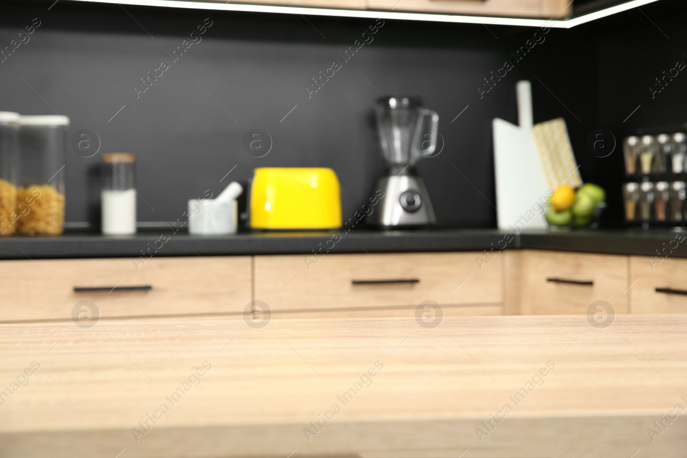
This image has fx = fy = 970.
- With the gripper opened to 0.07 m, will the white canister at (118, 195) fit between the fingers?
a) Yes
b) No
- b
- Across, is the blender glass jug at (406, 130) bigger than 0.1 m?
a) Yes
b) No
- a
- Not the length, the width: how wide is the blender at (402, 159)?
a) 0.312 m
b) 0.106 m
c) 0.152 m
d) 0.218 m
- c
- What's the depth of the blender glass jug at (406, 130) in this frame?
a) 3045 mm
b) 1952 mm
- a
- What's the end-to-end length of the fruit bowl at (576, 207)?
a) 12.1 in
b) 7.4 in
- b
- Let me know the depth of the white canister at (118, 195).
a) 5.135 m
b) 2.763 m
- b
